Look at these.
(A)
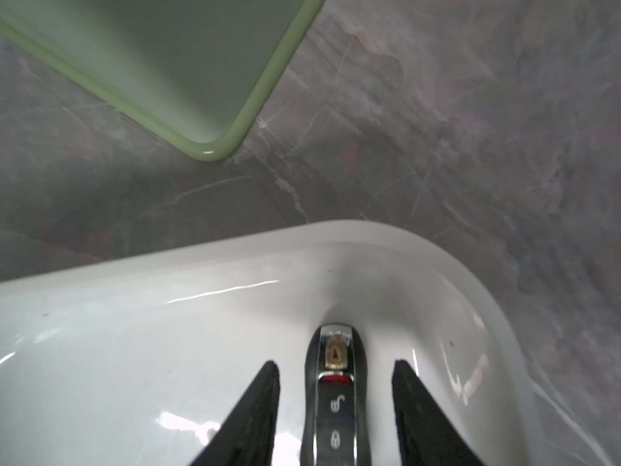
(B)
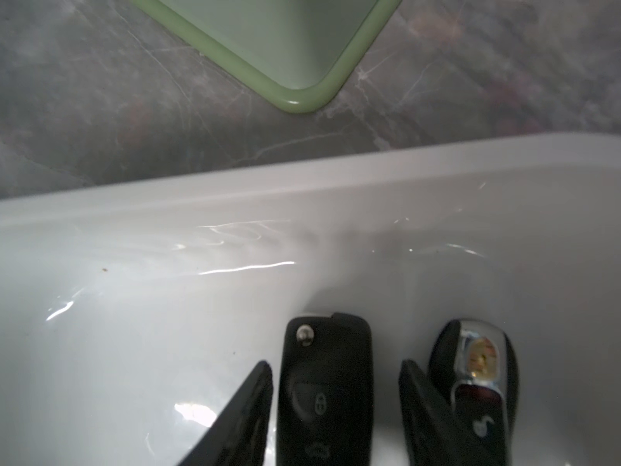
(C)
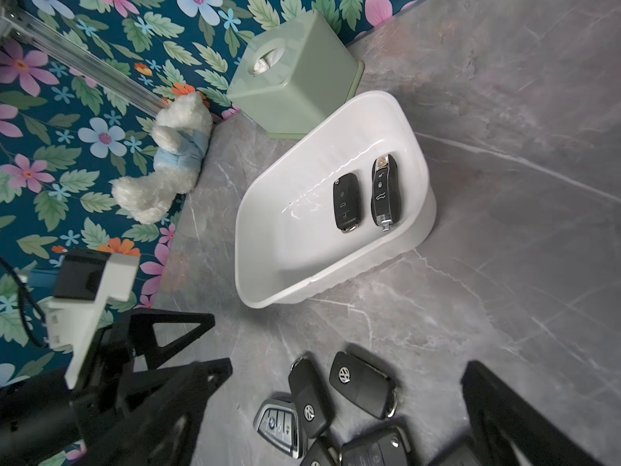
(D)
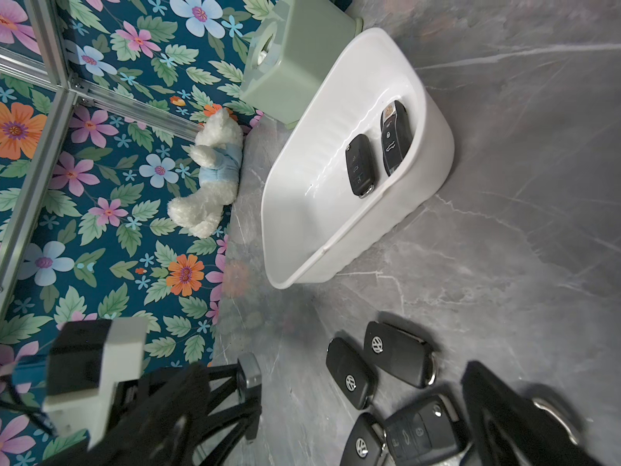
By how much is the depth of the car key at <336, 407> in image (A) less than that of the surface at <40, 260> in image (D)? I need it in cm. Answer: 48.7
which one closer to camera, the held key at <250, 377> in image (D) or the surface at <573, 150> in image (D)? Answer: surface at <573, 150> in image (D)
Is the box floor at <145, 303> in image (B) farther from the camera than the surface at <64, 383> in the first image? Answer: No.
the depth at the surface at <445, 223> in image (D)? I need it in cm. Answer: 20.3
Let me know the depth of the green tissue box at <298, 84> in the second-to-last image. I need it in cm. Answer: 32.2
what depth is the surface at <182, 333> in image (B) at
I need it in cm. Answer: 11.7
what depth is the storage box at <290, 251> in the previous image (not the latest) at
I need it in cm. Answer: 36.2
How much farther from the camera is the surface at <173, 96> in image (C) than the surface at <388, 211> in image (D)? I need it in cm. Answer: 49.4
